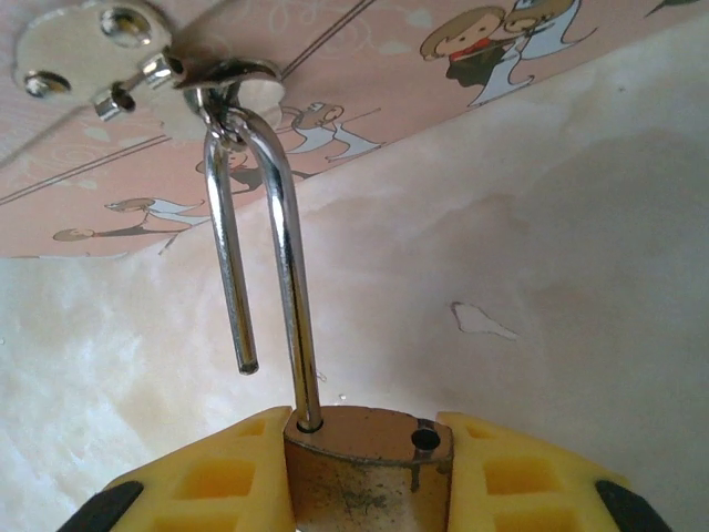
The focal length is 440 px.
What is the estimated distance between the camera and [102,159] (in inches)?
3.55

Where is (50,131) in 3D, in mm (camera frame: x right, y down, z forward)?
(-54, -25, 76)

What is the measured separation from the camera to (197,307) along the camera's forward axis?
150 millimetres

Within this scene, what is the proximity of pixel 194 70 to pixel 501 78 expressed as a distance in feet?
0.209

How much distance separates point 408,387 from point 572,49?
8.6 centimetres

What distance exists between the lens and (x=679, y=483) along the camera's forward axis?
0.289 feet

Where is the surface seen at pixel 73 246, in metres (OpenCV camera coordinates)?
(-0.091, -0.008, 0.140)

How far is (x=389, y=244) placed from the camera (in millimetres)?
117

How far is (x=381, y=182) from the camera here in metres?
0.117

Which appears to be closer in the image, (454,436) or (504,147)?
(454,436)

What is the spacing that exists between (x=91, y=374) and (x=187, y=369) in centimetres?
5.8

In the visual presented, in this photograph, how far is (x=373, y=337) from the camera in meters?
0.120

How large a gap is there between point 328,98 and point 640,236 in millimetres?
71

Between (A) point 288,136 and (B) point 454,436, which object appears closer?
(B) point 454,436

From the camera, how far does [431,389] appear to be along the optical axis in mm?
112

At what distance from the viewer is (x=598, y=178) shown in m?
0.094

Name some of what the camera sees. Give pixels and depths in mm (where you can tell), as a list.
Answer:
- tin [366, 67]: 82 mm
- padlock [363, 488]

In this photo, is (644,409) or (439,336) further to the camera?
(439,336)
